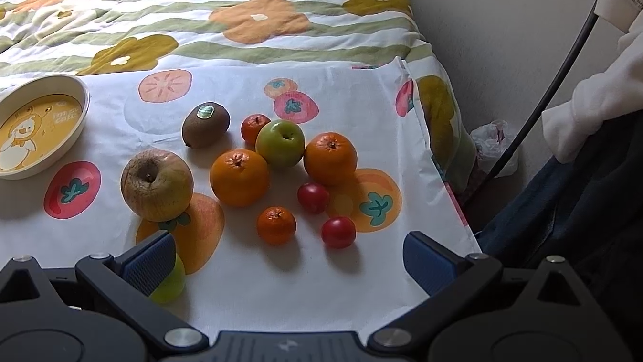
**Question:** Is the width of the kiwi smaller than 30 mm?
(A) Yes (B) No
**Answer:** B

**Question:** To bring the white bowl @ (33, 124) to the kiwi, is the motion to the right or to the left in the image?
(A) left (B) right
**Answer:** B

